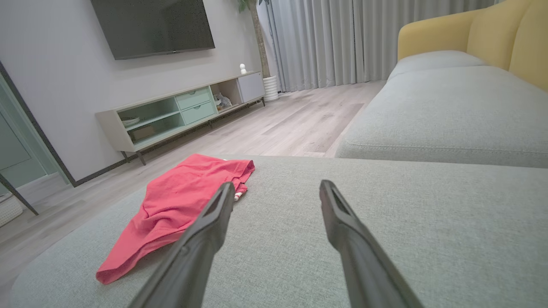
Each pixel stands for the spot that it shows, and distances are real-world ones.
Q1. How far is the spot at pixel (305, 34) from the spot at pixel (388, 220)? Reply in plain English.
A1. distance from the spot at pixel (305, 34) to the spot at pixel (388, 220) is roughly 12.5 ft

Q2. Of the spot at pixel (305, 34) and the spot at pixel (124, 102), which has the smaller depth? Reply in plain English.
A2. Of the spot at pixel (305, 34) and the spot at pixel (124, 102), the one in front from the camera's view is the spot at pixel (124, 102).

Q3. How far is the spot at pixel (418, 27) from me, looking through this camera? Reply in plain English.
A3. The spot at pixel (418, 27) appears at a camera distance of 6.7 ft.

Q4. How far does the spot at pixel (144, 153) lie from the point of view of this shot? Reply in plain English.
A4. The distance from the camera to the spot at pixel (144, 153) is 7.2 ft.

Q5. Tell me the distance between the camera and the spot at pixel (388, 220). Reply in plain English.
A5. The distance from the camera to the spot at pixel (388, 220) is 0.8 ft.

Q6. Find the depth of the spot at pixel (480, 36). Reply in plain English.
A6. In this image, the depth of the spot at pixel (480, 36) is roughly 4.7 ft.

Q7. Work out how far the spot at pixel (140, 83) is from the camera's viewpoint. Reply in plain English.
A7. The depth of the spot at pixel (140, 83) is 6.6 ft.

Q8. How far do you reckon the spot at pixel (140, 83) is from the spot at pixel (144, 153)? Reply in plain English.
A8. The straight-line distance between the spot at pixel (140, 83) and the spot at pixel (144, 153) is 2.3 ft.

